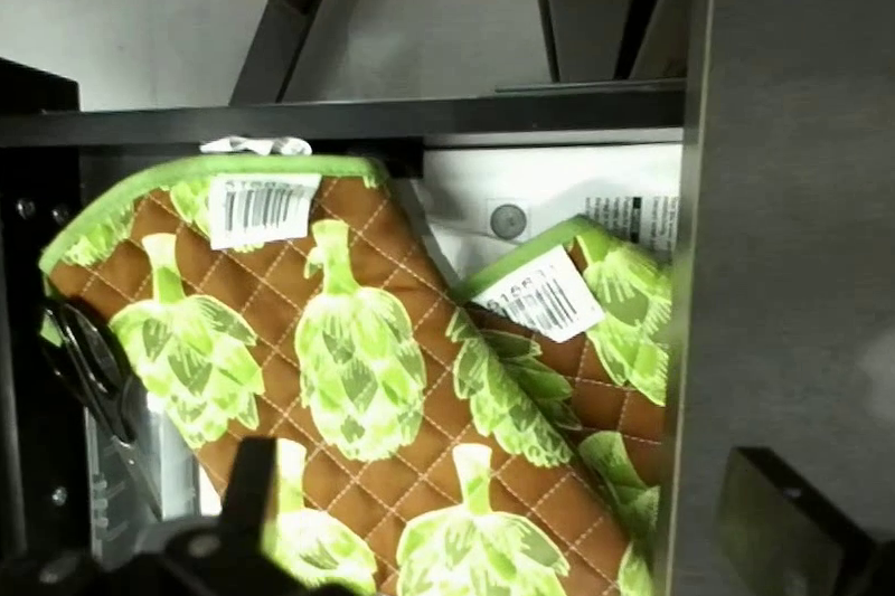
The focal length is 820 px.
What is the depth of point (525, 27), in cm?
100.6
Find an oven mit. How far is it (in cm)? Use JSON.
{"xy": [301, 340], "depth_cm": 36.4}
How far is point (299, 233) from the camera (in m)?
0.343
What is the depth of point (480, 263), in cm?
36.2
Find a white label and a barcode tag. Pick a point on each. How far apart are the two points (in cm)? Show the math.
White label: at (639, 217), depth ≈ 33.8 cm
Barcode tag: at (539, 298), depth ≈ 34.7 cm
Difference in the image plane ≈ 5.0 cm
Depth difference = 34.7 - 33.8 = 0.9 cm
Straight-line distance = √(difference in the image plane² + depth difference²) = √(5.0² + 0.9²) = 5.1 cm
